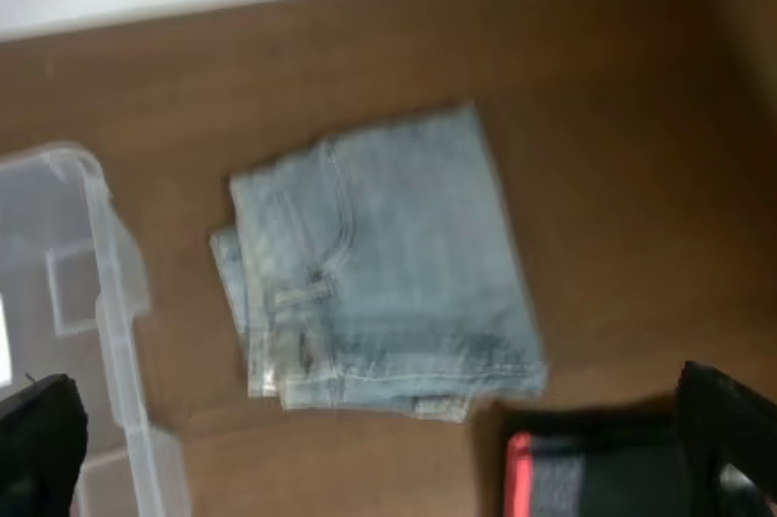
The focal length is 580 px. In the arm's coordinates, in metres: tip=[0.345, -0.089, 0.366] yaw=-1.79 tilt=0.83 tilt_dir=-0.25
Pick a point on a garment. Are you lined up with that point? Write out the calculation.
Garment: at (370, 277)
Going straight down, the gripper lands at: (340, 433)
Error right in the picture ≈ 0.021 m
Error up in the picture ≈ 0.113 m
Picture right, in the arm's axes = (cos(yaw), sin(yaw)) = (cos(-1.79), sin(-1.79)) = (-0.217, -0.976)
Picture up, in the arm's axes = (-sin(yaw), cos(yaw)) = (0.976, -0.217)
Move = error right * picture right + error up * picture up = 0.021 * (-0.217, -0.976) + 0.113 * (0.976, -0.217) = (0.106, -0.045) m
Target = tip + move = (0.345, -0.089) + (0.106, -0.045) = (0.451, -0.134) m
Length of the move = sqrt(0.106^2 + (-0.045)^2) = 0.115 m
Lined up (within 0.02 m)? 0.115 >= 0.02, so no
